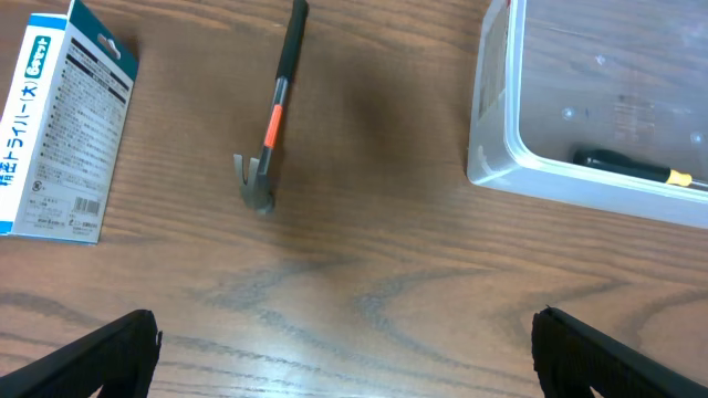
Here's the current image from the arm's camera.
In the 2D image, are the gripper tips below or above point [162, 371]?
above
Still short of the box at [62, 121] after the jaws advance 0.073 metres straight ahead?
yes
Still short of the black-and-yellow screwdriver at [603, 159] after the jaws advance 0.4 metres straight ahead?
no
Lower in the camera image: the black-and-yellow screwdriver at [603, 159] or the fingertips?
the fingertips
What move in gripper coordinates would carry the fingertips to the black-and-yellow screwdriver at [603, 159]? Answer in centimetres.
right by 21.0, down by 3.0, forward by 21.6
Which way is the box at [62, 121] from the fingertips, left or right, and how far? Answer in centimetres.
left by 18.0
